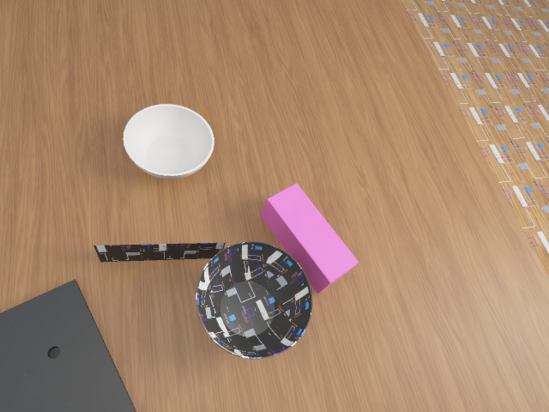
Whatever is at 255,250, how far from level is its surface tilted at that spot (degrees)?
72
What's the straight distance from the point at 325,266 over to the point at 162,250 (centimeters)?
19.0
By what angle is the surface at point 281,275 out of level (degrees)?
56
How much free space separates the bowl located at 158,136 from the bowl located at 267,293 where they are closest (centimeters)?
11.6
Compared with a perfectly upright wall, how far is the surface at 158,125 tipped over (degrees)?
42
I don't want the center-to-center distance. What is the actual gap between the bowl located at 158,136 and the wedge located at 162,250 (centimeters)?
8.5
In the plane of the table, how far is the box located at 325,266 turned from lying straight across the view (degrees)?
53
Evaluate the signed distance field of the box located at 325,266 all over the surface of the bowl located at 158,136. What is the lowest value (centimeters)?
9.3
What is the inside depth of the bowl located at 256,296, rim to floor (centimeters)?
5.2
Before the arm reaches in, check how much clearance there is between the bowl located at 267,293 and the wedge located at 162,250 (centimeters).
0.9
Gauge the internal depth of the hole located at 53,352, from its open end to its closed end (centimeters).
0.9
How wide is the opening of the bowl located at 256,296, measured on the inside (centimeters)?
12.3
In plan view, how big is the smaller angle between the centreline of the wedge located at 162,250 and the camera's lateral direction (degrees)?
7
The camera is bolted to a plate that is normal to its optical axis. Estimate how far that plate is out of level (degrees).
31
